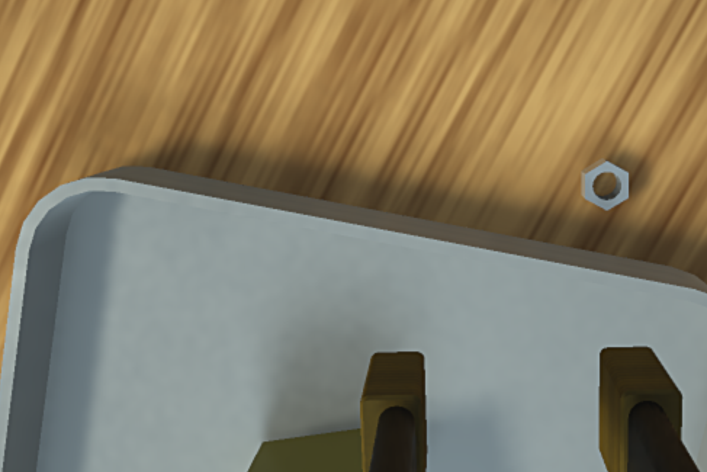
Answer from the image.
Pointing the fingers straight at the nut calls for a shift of 5.1cm to the right and 0.7cm up.
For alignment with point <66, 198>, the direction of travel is left.
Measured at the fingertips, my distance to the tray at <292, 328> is 17.0cm.
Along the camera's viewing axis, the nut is 26.6cm out.
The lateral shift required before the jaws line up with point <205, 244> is 10.4cm to the left.
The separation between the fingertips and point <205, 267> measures 18.2cm.
